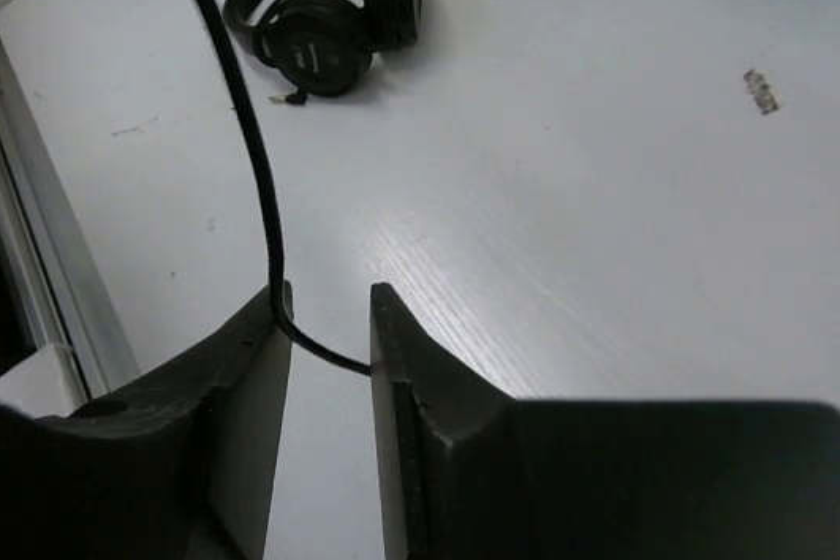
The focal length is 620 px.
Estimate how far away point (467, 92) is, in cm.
40.1
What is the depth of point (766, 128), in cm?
33.2
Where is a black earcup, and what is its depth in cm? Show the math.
Position in the image: (318, 46)
Endpoints: (280, 7), (361, 75)
Size in the image = sqrt((361 - 280)^2 + (75 - 7)^2) = 106 px
Real size: about 6.7 cm
Distance = focal length * real size / size in the image = 620 * 6.7 / 106 = 39.2 cm
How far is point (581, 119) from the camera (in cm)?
36.7
